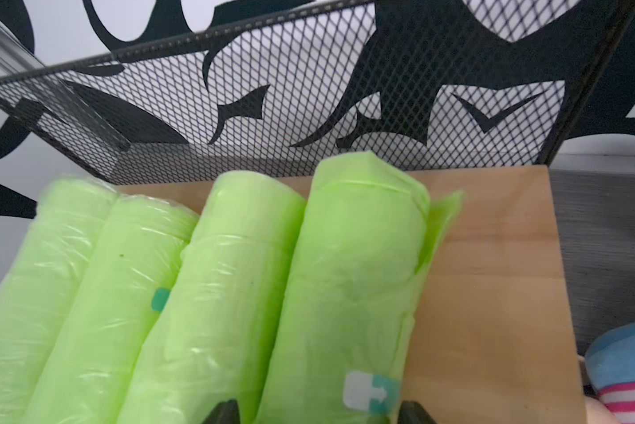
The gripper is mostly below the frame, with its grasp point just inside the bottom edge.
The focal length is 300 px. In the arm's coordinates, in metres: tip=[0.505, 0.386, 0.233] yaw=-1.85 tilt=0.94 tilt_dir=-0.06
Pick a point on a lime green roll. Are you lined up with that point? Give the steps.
Lime green roll: at (201, 364)
Going straight down, the gripper lands at: (325, 415)
Offset right in the picture ≈ -0.037 m
Offset up in the picture ≈ 0.013 m
Picture right, in the arm's axes = (cos(yaw), sin(yaw)) = (cos(-1.85), sin(-1.85)) = (-0.276, -0.961)
Picture up, in the arm's axes = (-sin(yaw), cos(yaw)) = (0.961, -0.276)
Move = offset right * picture right + offset up * picture up = -0.037 * (-0.276, -0.961) + 0.013 * (0.961, -0.276) = (0.023, 0.032) m
Target = tip + move = (0.505, 0.386) + (0.023, 0.032) = (0.528, 0.418) m
Distance to move = sqrt(0.023^2 + 0.032^2) = 0.039 m
Lined up (within 0.02 m)? 0.039 >= 0.02, so no
